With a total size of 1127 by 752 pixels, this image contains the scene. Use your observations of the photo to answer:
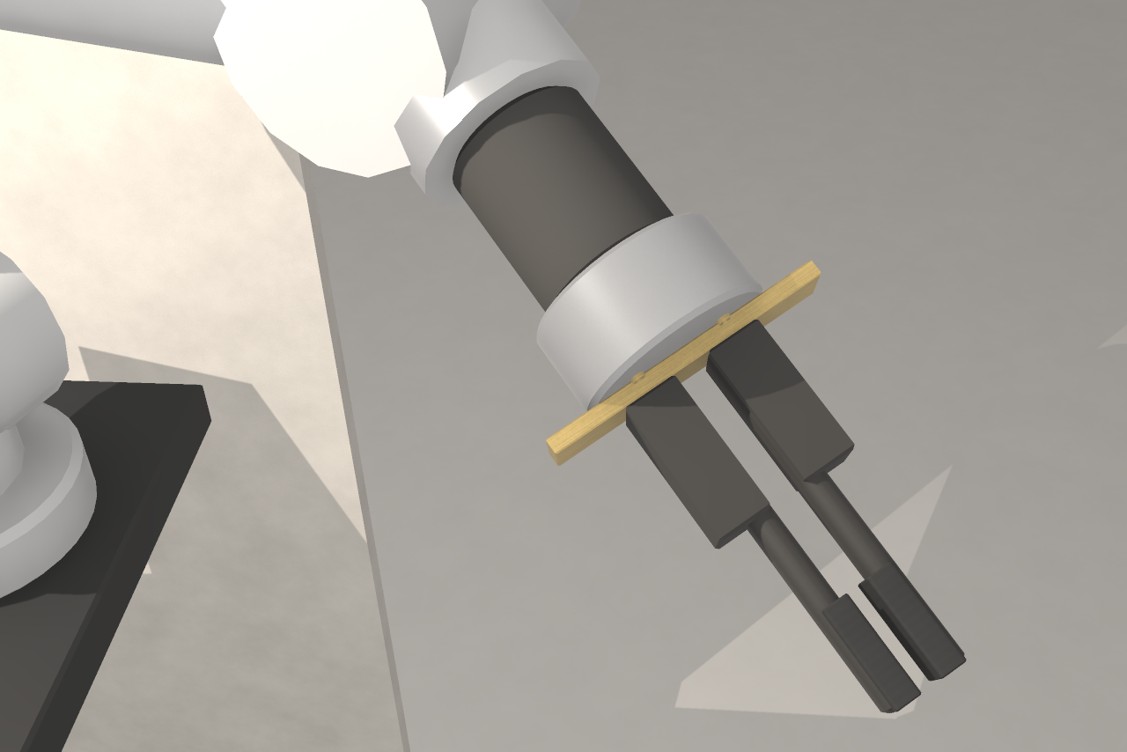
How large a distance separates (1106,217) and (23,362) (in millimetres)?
2200

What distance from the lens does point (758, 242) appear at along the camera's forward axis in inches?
93.70

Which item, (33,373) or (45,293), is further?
(45,293)

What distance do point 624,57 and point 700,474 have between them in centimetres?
267.5

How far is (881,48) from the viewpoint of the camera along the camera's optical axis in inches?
117.39

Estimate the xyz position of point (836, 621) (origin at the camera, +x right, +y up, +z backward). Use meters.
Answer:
(0.083, -0.075, -0.407)

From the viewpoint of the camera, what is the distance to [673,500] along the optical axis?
187.1 centimetres

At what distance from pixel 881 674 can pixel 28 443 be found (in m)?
0.438

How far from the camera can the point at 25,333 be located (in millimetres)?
598

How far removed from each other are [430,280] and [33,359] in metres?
1.725

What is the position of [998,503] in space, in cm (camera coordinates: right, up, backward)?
(60.1, -17.6, -184.6)

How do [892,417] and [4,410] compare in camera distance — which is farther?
[892,417]

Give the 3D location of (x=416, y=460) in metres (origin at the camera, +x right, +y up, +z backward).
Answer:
(-0.214, -0.124, -1.953)

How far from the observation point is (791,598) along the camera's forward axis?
1.722m

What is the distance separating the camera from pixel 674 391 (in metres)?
0.428

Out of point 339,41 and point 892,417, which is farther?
point 892,417

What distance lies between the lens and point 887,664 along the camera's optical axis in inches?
15.88

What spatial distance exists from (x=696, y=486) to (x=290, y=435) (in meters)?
0.665

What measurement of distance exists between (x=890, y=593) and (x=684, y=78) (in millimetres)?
2593

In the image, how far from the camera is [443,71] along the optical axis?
1.411 feet

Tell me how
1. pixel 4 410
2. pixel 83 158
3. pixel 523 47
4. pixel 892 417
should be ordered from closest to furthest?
pixel 523 47, pixel 4 410, pixel 83 158, pixel 892 417

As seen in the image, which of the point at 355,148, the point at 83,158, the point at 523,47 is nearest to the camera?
the point at 523,47

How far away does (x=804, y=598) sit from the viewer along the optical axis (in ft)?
1.359
